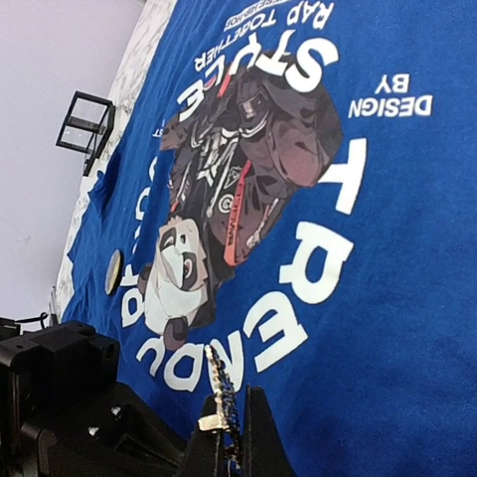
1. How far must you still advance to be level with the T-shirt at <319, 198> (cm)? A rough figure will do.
6 cm
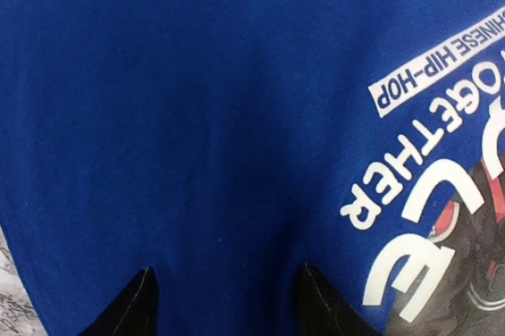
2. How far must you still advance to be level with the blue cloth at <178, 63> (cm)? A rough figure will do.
6 cm
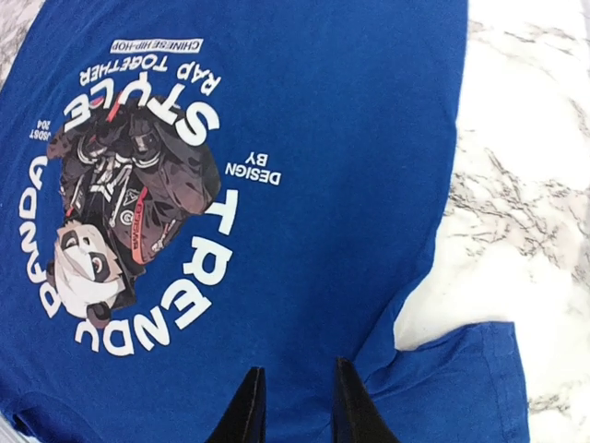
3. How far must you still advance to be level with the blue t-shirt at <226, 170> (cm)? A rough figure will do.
13 cm
